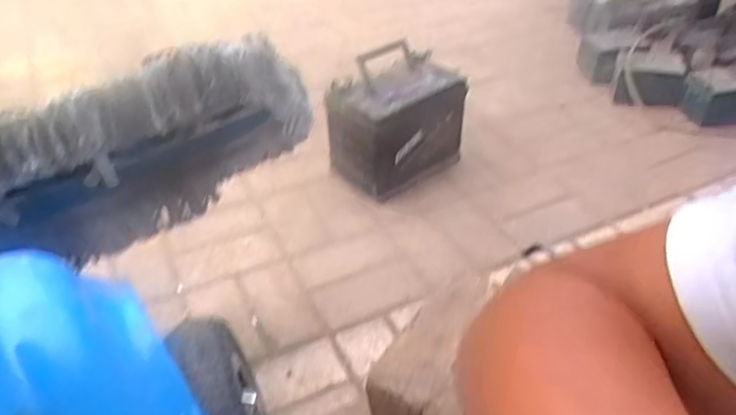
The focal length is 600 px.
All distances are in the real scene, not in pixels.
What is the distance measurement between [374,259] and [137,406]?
2.035ft

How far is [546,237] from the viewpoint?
3.650ft

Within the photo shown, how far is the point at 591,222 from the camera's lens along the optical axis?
45.12 inches

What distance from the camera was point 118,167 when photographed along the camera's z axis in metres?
0.762

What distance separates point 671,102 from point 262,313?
104.7 centimetres

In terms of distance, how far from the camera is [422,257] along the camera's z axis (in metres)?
1.092

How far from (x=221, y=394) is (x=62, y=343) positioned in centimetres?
15.4

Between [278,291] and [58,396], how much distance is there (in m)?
0.595

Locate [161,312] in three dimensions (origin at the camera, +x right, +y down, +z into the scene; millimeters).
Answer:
(-353, 180, 1030)

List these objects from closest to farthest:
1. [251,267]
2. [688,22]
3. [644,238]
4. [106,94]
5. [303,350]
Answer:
[644,238] < [106,94] < [303,350] < [251,267] < [688,22]

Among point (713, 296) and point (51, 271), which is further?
point (51, 271)

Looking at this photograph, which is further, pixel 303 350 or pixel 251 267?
pixel 251 267

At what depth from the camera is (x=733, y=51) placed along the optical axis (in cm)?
146.3

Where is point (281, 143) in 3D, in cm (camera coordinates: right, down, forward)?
(-11.9, -8.8, 82.3)

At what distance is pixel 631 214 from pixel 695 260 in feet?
3.359

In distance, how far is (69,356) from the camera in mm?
503

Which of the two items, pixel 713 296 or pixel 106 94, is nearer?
pixel 713 296

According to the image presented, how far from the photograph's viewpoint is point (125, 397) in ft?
1.684

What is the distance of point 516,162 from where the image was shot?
1.271 m

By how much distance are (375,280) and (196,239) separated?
38.6 centimetres

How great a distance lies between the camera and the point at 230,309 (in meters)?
1.011

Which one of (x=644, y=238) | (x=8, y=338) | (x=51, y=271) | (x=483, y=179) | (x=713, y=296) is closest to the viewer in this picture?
(x=713, y=296)

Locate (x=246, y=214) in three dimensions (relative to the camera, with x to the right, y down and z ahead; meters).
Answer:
(-0.245, 0.015, 1.216)
